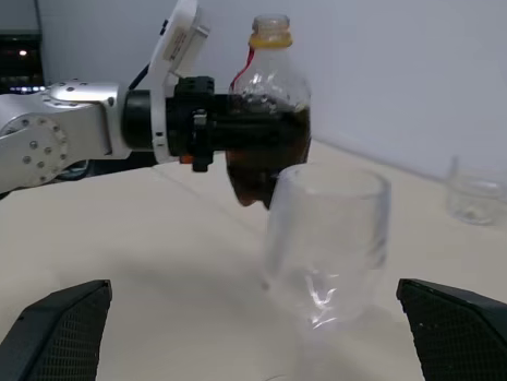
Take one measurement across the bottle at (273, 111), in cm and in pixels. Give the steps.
Physical span ≈ 5.6 cm
Edges: (234, 109), (310, 113)
Apparent span = √((310 − 234)² + (113 − 109)²) = 76 px
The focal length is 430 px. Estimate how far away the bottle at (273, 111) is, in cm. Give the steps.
Depth = focal length × physical span / apparent span = 430 × 5.6 / 76 = 31.7 cm
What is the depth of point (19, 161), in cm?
30.7
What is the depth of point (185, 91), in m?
0.324
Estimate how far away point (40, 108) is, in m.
0.308
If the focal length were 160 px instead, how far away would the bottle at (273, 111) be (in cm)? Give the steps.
Depth = focal length × physical span / apparent span = 160 × 5.6 / 76 = 11.8 cm
